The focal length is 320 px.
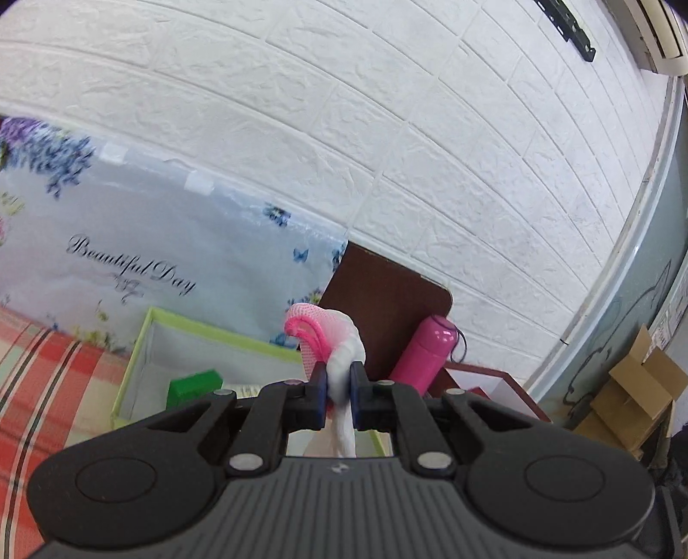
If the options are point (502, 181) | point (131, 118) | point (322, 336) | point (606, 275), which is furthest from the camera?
point (606, 275)

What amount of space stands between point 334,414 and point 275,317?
288mm

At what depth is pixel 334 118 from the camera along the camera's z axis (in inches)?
12.91

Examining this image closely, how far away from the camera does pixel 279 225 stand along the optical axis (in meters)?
0.350

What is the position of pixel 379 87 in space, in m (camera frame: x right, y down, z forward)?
(0.047, -0.239, 0.321)

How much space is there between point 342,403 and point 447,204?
1.222ft

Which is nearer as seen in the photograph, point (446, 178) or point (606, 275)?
point (446, 178)

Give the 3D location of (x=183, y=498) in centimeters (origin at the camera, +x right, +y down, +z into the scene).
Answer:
(-2.9, 3.8, 4.5)

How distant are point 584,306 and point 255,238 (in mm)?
836

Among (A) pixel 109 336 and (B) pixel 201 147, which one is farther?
(A) pixel 109 336

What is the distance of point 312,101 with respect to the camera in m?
0.311

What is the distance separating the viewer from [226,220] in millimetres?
329

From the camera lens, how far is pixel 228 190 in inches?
12.56

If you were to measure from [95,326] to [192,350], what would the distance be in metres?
0.148

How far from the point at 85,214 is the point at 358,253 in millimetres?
338

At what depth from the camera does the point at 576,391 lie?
0.947 metres

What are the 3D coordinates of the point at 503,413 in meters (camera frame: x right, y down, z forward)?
(0.048, 0.036, 0.079)

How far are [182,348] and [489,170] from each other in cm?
49.2

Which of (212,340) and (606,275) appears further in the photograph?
(606,275)

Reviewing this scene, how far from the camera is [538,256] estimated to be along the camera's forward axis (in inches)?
21.08

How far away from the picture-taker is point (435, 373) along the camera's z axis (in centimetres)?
46.5

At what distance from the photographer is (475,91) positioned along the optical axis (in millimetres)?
348

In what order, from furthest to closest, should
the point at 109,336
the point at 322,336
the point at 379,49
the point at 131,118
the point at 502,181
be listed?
the point at 502,181 > the point at 109,336 > the point at 379,49 > the point at 131,118 > the point at 322,336
